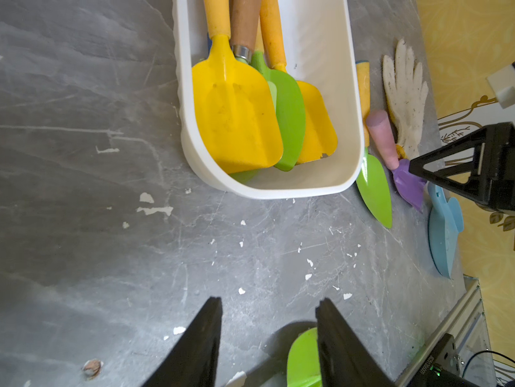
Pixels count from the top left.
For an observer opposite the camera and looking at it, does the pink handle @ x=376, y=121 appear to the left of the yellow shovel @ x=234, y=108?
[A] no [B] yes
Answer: B
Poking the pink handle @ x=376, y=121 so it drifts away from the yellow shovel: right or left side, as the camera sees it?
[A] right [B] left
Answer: B
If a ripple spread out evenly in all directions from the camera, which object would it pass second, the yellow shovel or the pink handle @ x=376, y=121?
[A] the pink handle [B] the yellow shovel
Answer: A
